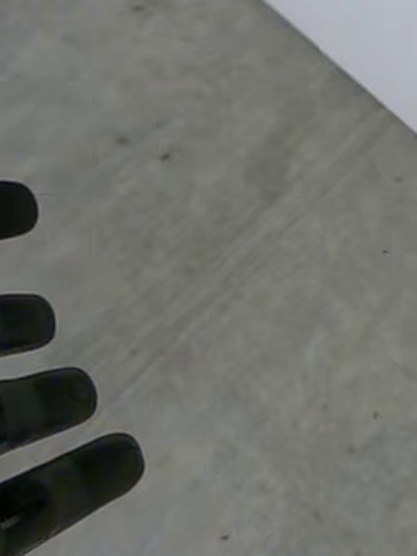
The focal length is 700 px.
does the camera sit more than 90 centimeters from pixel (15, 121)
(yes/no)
No
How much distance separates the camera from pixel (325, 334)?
52.7 centimeters
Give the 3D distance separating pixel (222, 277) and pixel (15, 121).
21.7 centimeters
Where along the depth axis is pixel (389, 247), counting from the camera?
52.7 centimeters
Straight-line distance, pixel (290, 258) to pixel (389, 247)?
7.7 centimeters
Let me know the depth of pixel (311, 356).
52.6 centimeters
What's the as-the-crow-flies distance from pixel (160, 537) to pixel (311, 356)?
16.6 centimeters
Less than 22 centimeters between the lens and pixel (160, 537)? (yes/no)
No
